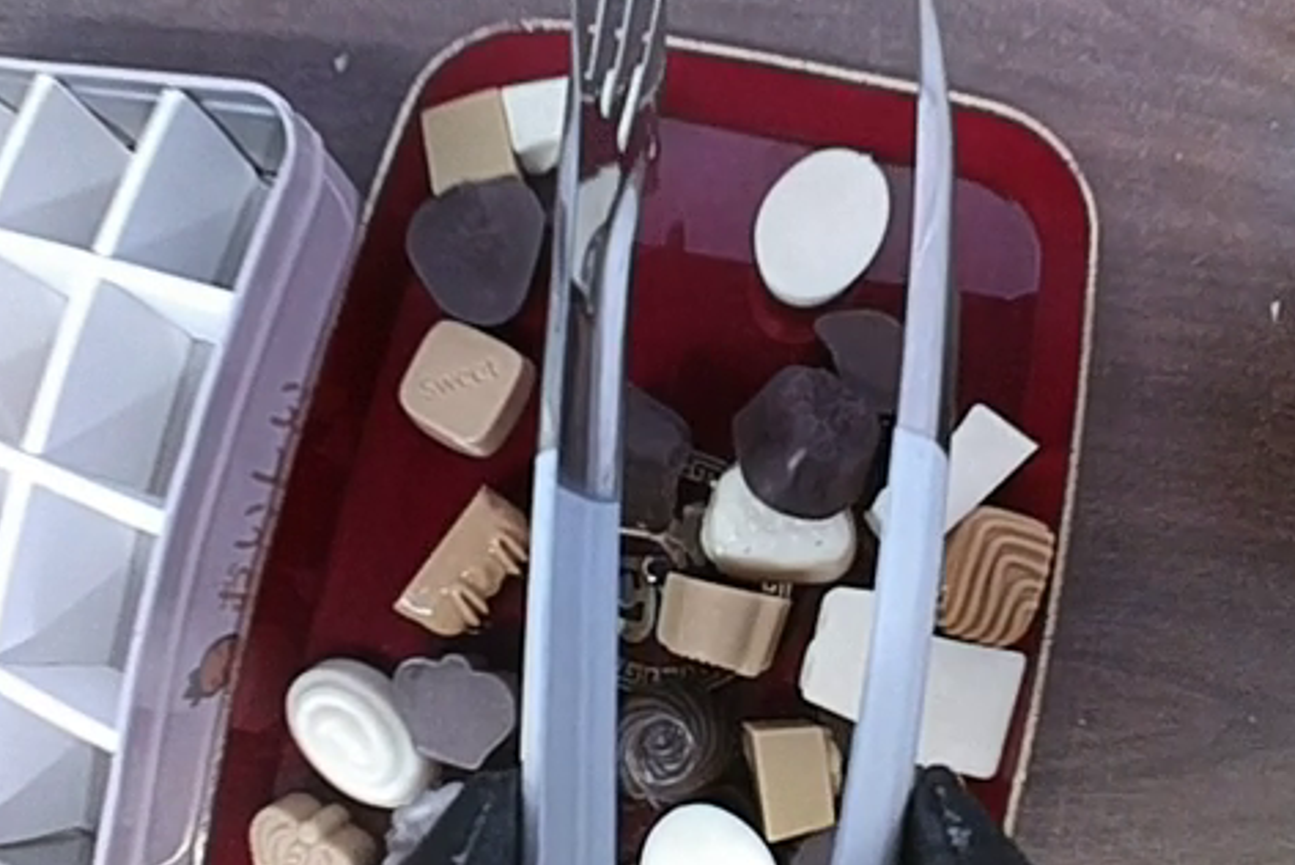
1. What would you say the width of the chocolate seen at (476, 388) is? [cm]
2.8cm
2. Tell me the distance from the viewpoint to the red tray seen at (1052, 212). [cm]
21.5cm
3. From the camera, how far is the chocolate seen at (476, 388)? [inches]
7.9in
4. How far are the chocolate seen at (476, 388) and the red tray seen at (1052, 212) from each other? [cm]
14.2cm
